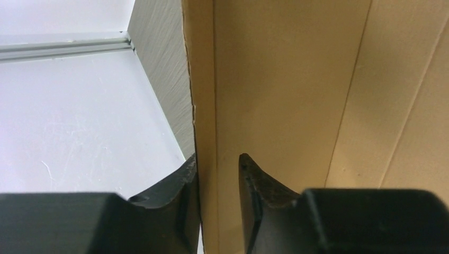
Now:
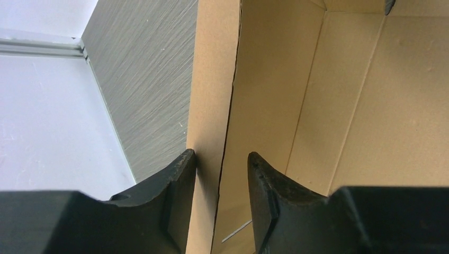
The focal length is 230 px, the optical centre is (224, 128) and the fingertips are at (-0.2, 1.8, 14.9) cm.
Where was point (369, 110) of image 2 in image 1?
[435, 97]
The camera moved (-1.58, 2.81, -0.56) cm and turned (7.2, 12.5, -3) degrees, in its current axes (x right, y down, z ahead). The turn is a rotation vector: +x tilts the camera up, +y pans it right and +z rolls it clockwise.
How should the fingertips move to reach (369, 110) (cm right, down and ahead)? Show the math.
Match in image 1: (435, 97)
Lens distortion: small
With the camera's turn undone = (435, 97) rotated by (-7.2, -12.5, 3) degrees = (357, 137)
Parallax in y = 137 − 110 = 27 px
Pixels from centre = 137 − 128 = 9 px
Depth = (focal length × move down − pixels from centre × move ahead) / parallax = (230 × 2.81 − 9 × (-0.56)) / 27 = (646.3 − (-5.04)) / 27 = 651.34 / 27 = 24.1 cm
Right of the camera ≈ 15.5 cm
Down from the camera ≈ -1.9 cm
Offset = (right, down, depth) − fingertips = (15.5, -1.9, 24.1) − (-0.2, 1.8, 14.9) = (15.7, -3.7, 9.2) cm
Is that point where the fingertips would close? no
